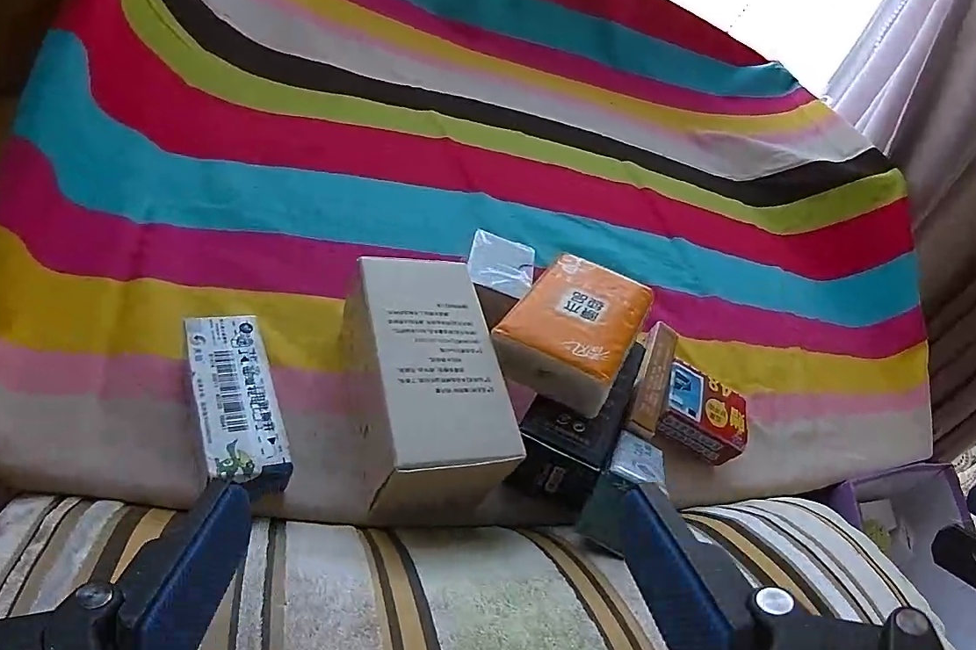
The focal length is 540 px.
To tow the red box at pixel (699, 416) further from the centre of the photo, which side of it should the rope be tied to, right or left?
Right

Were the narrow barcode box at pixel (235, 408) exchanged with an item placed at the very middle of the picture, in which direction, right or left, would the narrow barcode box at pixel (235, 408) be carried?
Right

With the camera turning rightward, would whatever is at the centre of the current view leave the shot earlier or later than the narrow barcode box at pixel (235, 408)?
Later

